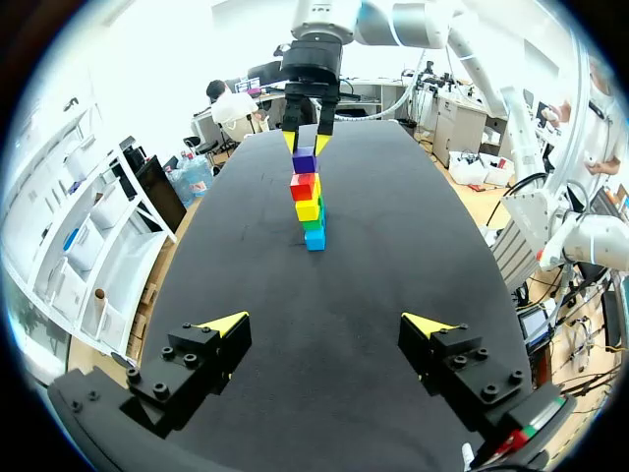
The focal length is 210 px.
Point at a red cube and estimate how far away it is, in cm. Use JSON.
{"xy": [302, 182], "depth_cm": 29.9}
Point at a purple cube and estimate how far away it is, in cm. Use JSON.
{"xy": [305, 161], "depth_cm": 28.9}
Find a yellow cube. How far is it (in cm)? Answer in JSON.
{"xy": [307, 208], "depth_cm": 31.4}
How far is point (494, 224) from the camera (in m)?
1.309
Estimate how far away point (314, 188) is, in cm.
31.8
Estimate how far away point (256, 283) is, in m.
0.335
